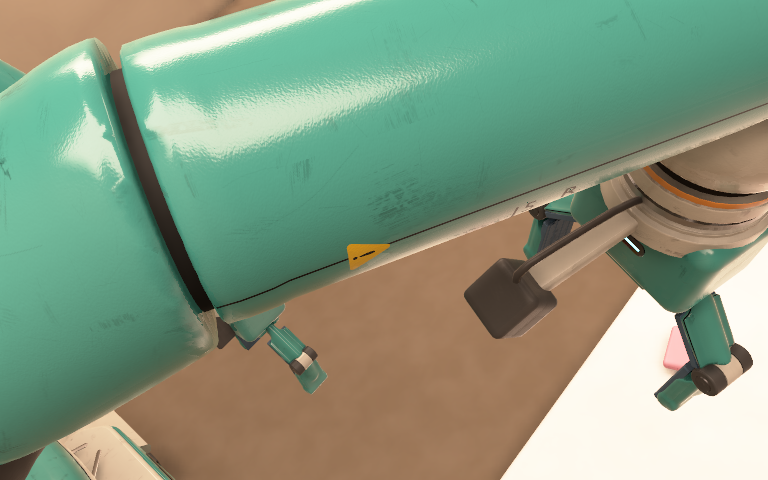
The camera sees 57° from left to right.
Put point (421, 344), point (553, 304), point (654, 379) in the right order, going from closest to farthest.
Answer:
point (553, 304) → point (654, 379) → point (421, 344)

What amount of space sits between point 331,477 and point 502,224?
498 mm

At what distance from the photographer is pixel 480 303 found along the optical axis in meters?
0.272

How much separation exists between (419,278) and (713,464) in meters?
0.528

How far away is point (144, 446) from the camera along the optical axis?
3.079ft

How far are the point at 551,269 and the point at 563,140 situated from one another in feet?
0.400

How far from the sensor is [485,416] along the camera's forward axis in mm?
945

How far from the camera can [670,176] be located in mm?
259

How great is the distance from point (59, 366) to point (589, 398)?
78.9cm

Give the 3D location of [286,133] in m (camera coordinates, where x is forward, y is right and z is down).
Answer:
(0.143, -0.020, -0.022)

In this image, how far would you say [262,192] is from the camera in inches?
5.67

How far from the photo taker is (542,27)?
15.4 centimetres

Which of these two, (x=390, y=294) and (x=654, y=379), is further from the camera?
(x=390, y=294)

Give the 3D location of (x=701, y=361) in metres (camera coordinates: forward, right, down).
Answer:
(0.329, 0.149, 0.057)

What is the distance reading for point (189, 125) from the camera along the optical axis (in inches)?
5.52

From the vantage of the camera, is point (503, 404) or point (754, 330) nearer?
point (754, 330)

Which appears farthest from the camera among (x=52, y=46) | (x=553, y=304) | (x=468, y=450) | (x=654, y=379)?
(x=52, y=46)

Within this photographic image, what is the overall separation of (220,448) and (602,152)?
3.210 feet

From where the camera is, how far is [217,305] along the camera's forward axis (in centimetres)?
15.6

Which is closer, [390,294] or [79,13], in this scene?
[390,294]

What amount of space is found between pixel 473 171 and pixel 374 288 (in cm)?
101.8

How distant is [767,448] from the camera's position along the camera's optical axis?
0.749m

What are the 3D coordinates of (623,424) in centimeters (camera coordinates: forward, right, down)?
(81.6, 27.8, 21.5)
